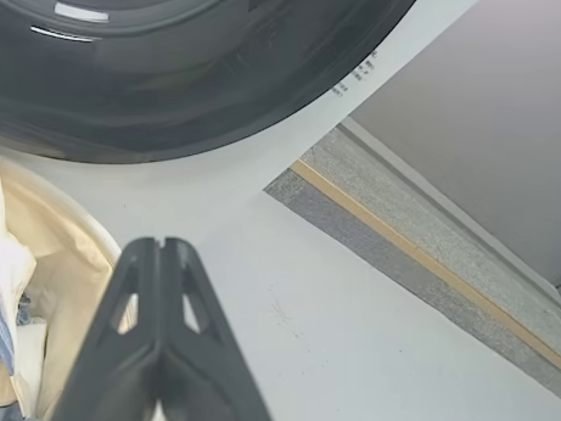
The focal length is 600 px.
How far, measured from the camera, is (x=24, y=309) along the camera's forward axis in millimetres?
539

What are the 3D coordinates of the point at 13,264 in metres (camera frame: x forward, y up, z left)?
(0.447, -0.044, 0.210)

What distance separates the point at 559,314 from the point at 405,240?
2.510 feet

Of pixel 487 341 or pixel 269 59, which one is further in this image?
pixel 487 341

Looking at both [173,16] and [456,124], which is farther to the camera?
[456,124]

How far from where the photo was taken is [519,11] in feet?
4.715

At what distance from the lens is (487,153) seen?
1692 millimetres

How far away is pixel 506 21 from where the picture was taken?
57.13 inches

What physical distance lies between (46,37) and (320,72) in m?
0.207

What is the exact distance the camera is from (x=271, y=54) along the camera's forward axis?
43.6 cm

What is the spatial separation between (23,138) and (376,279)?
108.4 centimetres

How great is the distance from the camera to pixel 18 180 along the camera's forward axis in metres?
0.514

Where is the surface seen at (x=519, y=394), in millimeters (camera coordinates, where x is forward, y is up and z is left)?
(1588, -453, -576)

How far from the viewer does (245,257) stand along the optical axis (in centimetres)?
106.4

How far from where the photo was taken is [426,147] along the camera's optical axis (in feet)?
5.487

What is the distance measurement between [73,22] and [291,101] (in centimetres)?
18.1

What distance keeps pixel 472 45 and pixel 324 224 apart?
564mm

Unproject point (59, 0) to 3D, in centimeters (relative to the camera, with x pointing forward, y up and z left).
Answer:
(43.8, 16.3, 17.1)

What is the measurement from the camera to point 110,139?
1.504ft

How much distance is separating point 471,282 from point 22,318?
125.1cm

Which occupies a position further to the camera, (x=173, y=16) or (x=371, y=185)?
(x=371, y=185)
